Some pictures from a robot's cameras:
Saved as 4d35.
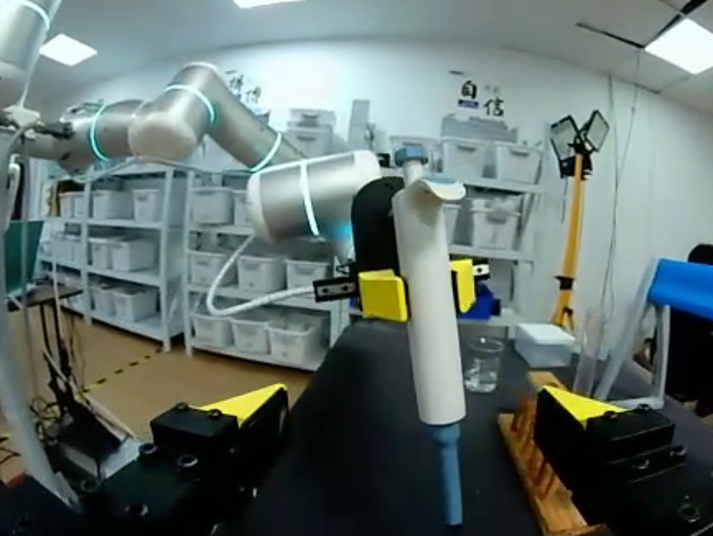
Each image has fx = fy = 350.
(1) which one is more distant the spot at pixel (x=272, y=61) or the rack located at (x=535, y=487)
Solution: The spot at pixel (x=272, y=61).
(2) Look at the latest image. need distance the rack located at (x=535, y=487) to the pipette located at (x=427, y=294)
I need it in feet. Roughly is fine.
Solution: 1 foot.
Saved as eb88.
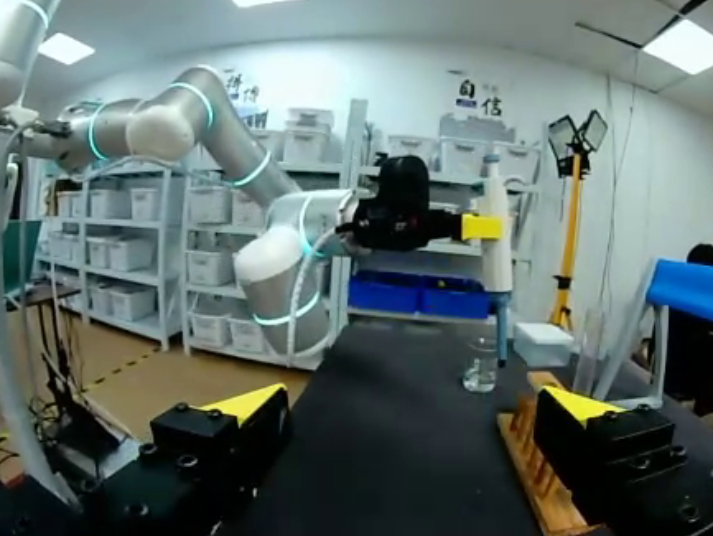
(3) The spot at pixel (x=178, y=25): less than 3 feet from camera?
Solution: No.
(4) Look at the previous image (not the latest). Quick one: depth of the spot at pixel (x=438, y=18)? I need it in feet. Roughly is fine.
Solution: 7 feet.
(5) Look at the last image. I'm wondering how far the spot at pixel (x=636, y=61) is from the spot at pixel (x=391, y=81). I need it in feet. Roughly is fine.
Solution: 7 feet.
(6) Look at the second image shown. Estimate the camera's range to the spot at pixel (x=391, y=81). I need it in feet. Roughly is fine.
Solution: 8 feet.
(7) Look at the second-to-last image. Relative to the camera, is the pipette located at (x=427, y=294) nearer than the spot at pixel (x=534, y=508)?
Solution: Yes.
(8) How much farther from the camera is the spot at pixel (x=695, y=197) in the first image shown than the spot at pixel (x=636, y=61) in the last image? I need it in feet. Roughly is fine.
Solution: 1 foot.
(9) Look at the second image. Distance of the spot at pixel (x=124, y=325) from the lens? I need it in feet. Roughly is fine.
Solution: 8 feet.
